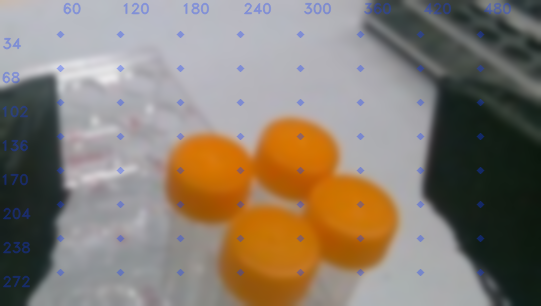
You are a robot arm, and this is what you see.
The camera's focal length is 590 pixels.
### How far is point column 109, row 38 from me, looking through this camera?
Roughly 372 millimetres

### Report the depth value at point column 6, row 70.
Roughly 328 millimetres

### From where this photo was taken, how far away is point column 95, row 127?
Roughly 214 millimetres

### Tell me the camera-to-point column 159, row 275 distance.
Roughly 176 millimetres

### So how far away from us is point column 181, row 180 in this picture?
Roughly 136 millimetres

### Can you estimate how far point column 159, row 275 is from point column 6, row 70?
Roughly 214 millimetres

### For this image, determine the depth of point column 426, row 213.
Roughly 319 millimetres

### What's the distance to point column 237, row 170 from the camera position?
Roughly 140 millimetres

